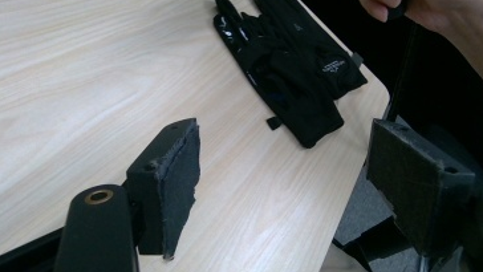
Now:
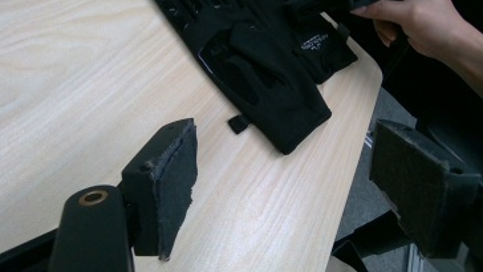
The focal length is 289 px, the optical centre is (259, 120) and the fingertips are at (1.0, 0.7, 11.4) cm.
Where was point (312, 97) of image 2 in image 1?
[329, 108]
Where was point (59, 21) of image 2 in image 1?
[157, 44]
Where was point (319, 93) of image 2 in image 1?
[335, 106]
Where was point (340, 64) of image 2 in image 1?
[353, 85]
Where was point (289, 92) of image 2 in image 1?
[312, 103]
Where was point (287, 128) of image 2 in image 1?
[309, 129]
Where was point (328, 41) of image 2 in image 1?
[344, 66]
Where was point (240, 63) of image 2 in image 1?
[276, 79]
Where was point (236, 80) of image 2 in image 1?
[273, 91]
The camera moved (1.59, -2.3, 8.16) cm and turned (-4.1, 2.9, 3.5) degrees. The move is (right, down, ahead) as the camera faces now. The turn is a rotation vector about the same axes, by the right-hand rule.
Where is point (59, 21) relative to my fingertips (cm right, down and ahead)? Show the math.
Same point in image 1: (157, 44)
Lens distortion: small
Without the rotation = (157, 44) rotated by (4.1, -2.9, -3.5) degrees = (133, 27)
Parallax in x = 133 − 59 = 74 px
Pixels from centre = 133 − 259 = -126 px
Depth = (focal length × move right − pixels from centre × move ahead) ÷ parallax = (289 × 1.59 − (-126) × 8.16) ÷ 74 = (459.51 − (-1028.16)) ÷ 74 = 1487.67 ÷ 74 = 20.1 cm
Right of the camera ≈ -14.1 cm
Down from the camera ≈ -7.0 cm
From the fingertips = (right, down, depth) − fingertips = (-14.1, -7.0, 20.1) − (1.0, 0.7, 11.4) = (-15.1, -7.7, 8.7) cm
Is that point where the fingertips would close? no
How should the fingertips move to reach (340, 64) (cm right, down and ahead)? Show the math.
Same point in image 1: (353, 85)
Lens distortion: small
Without the rotation = (353, 85) rotated by (4.1, -2.9, -3.5) degrees = (335, 59)
Parallax in x = 335 − 340 = -5 px, too small to triangulate
Depth ≈ 33.5 cm
Right of the camera ≈ 9.5 cm
Down from the camera ≈ -6.6 cm
From the fingertips = (right, down, depth) − fingertips = (9.5, -6.6, 33.5) − (1.0, 0.7, 11.4) = (8.5, -7.3, 22.1) cm
Is that point where the fingertips would close? no
